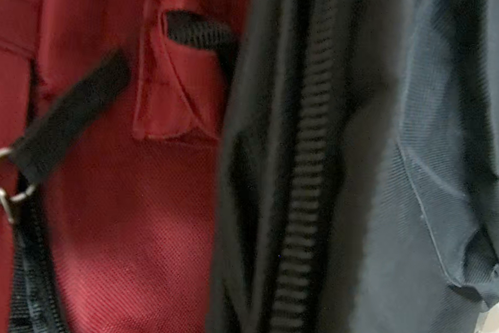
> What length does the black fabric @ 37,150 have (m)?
The maximum extent of the black fabric @ 37,150 is roughly 0.04 m.
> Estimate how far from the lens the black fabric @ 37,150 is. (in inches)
The distance between the lens and the black fabric @ 37,150 is 4 in.
